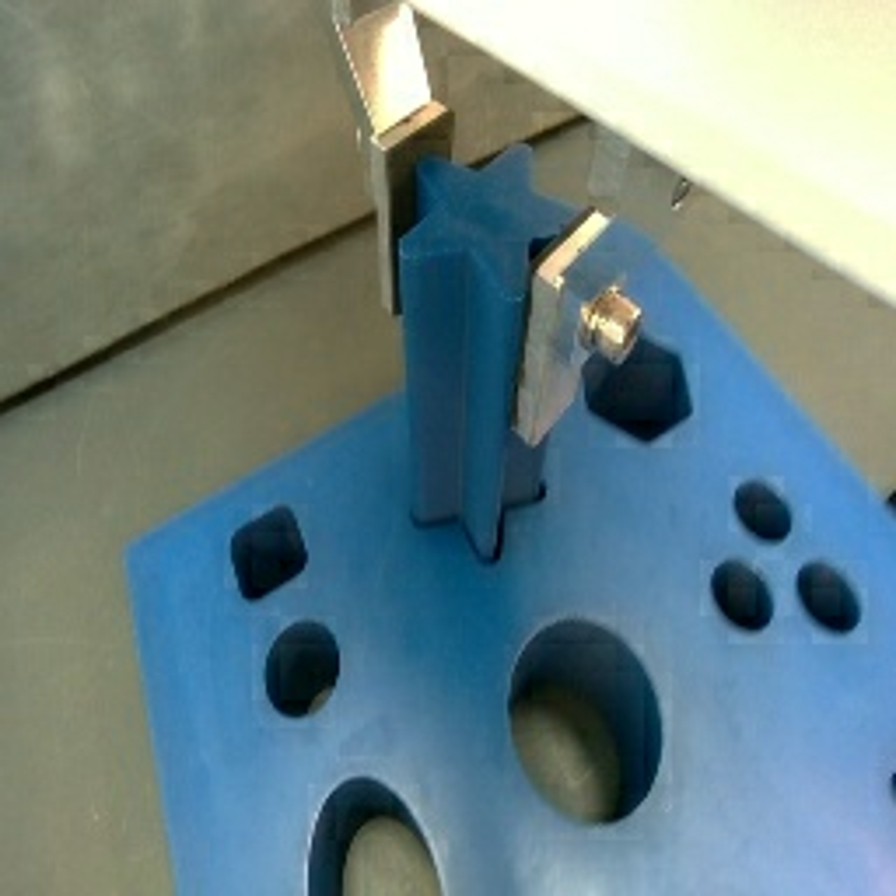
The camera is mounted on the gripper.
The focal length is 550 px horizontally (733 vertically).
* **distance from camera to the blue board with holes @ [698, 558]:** 175 mm
